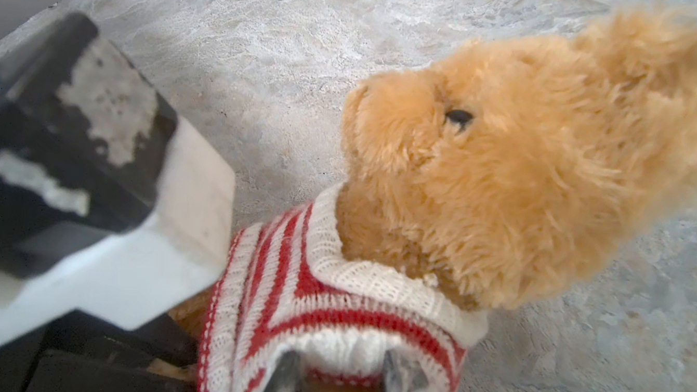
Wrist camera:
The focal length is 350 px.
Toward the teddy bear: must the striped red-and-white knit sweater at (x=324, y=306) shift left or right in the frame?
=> Right.
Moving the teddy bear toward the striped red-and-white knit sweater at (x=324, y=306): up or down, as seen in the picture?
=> Down.
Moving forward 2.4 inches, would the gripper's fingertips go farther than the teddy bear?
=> Yes.
